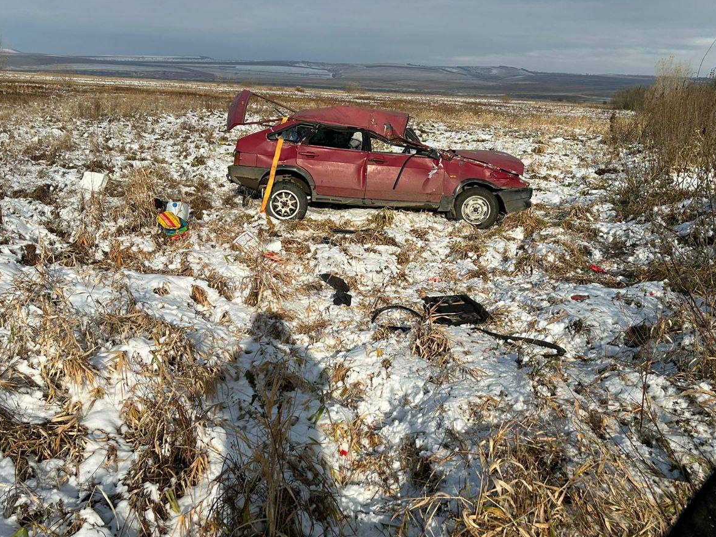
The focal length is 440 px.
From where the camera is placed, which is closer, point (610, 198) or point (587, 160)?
point (610, 198)

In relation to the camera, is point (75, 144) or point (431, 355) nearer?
point (431, 355)

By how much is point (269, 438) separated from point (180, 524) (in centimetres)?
72

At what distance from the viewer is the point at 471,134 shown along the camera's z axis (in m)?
16.5

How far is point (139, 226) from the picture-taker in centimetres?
650

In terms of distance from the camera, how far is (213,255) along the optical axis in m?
5.97

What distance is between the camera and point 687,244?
578 cm

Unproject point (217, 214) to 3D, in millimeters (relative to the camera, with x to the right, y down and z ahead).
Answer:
(-2424, -942, 7496)

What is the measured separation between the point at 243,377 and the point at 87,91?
2968 cm

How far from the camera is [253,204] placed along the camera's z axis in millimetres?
7920

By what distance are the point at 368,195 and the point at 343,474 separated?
498 centimetres

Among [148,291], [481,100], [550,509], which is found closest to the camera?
[550,509]

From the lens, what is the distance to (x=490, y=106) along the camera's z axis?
38031mm

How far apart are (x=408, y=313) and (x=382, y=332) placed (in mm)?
508

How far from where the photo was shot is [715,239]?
4237 millimetres

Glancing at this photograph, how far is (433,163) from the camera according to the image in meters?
7.15

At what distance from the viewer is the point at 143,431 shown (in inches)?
119

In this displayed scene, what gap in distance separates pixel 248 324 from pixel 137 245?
8.14 ft

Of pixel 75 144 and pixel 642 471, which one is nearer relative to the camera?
pixel 642 471

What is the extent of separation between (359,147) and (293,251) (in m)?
2.18

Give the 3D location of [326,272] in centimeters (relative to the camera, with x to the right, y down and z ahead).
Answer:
(-41, 5, 578)

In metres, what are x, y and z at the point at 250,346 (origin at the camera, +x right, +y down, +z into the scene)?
(-1.05, 0.76, 4.28)

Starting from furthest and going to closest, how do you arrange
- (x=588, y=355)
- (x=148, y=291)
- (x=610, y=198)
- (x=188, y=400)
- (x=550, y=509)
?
(x=610, y=198)
(x=148, y=291)
(x=588, y=355)
(x=188, y=400)
(x=550, y=509)
